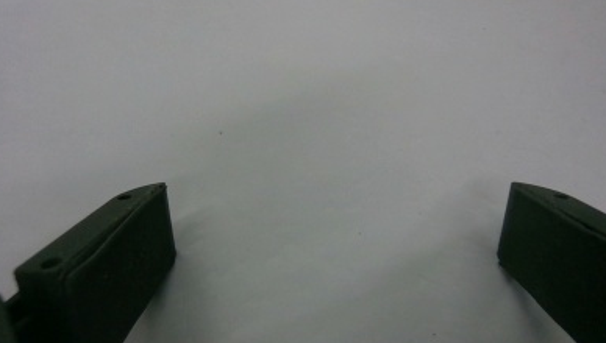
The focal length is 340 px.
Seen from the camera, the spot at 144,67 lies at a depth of 125 millimeters.
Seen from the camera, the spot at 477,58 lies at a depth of 132 millimeters.
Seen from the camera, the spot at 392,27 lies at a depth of 139 millimeters.
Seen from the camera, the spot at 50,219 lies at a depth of 97 millimeters.
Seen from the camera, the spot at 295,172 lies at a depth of 106 millimeters.
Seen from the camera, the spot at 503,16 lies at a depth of 145 millimeters.
